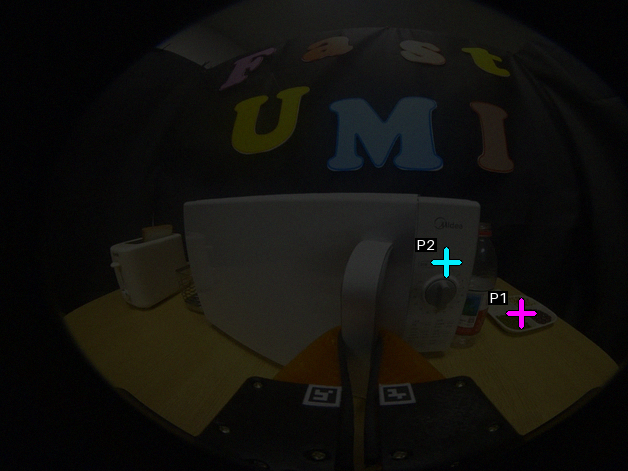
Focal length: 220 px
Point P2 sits 19 cm from the camera.
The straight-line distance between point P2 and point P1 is 31 cm.
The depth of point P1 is 25 cm.
